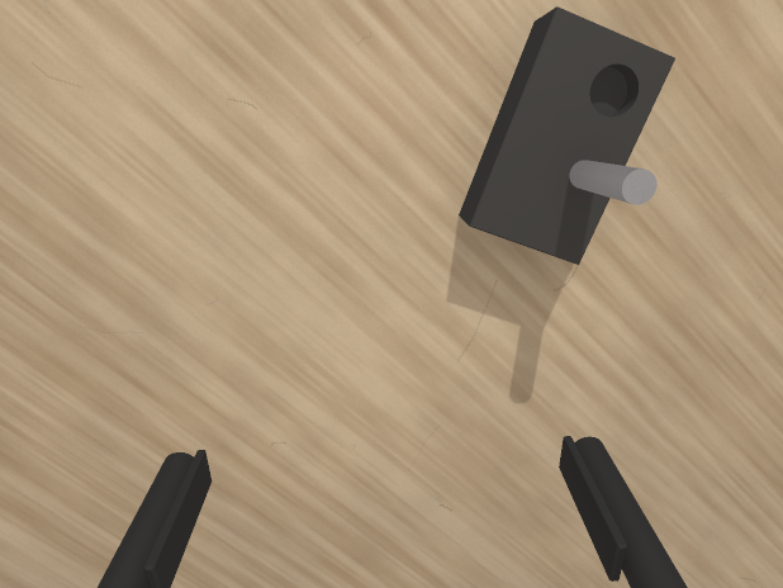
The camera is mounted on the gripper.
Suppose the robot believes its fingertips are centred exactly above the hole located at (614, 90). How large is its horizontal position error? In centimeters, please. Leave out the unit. 11
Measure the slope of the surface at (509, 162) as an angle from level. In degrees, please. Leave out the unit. 0
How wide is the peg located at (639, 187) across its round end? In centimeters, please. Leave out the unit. 1
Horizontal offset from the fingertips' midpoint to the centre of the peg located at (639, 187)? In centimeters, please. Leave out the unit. 9
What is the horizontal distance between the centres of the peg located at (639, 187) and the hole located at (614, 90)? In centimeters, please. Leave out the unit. 3
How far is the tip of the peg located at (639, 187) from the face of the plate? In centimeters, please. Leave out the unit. 4
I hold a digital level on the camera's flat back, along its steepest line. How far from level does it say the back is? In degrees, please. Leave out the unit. 18
